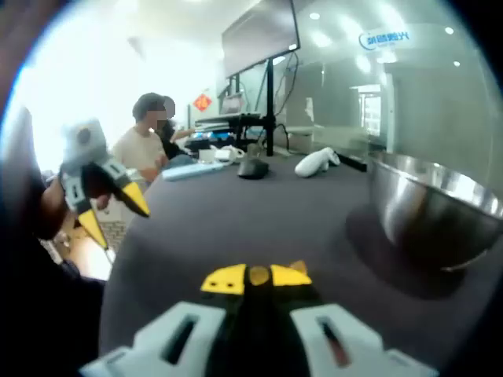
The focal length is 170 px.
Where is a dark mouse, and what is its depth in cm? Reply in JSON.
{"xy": [252, 169], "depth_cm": 36.0}
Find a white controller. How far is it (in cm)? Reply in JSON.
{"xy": [315, 162], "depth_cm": 37.7}
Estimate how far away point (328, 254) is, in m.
0.141
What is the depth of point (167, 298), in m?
0.092
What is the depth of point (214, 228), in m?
0.188
